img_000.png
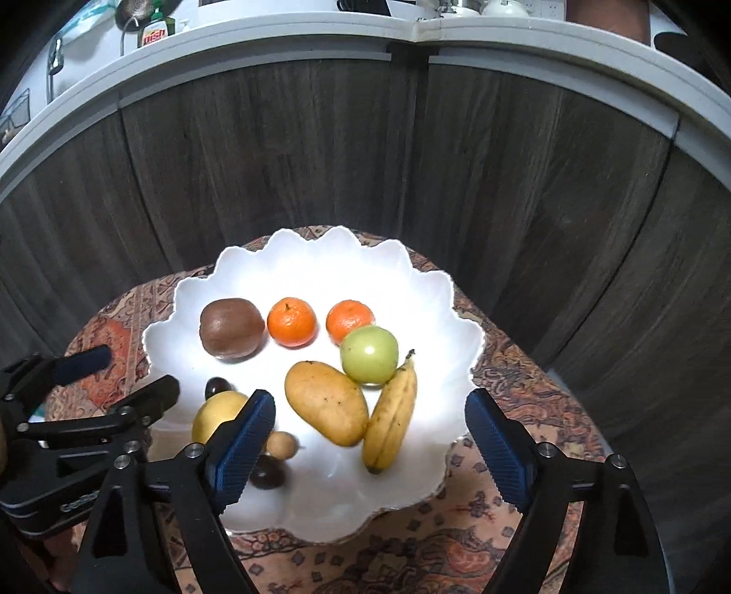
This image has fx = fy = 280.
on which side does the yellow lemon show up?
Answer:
left
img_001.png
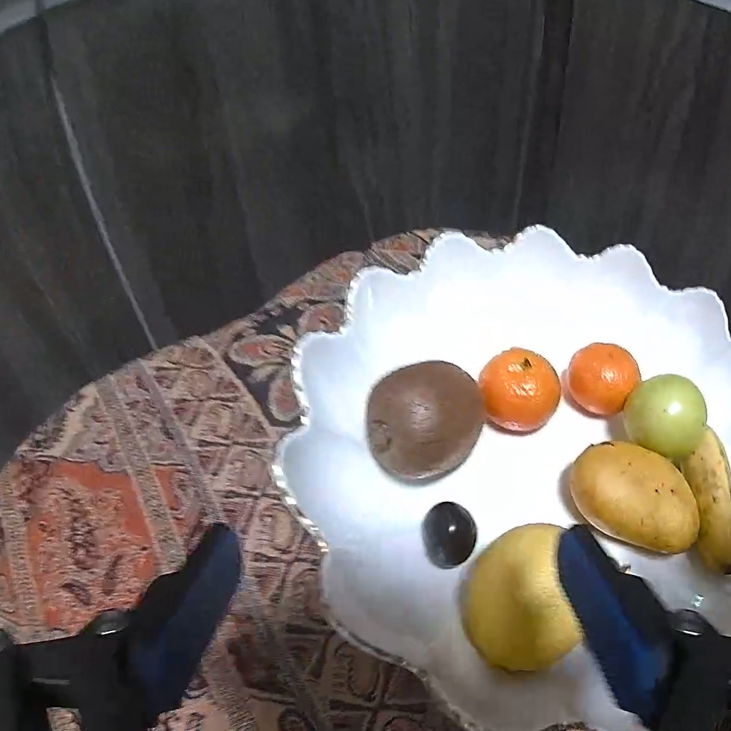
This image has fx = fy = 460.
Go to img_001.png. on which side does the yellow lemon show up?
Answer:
right
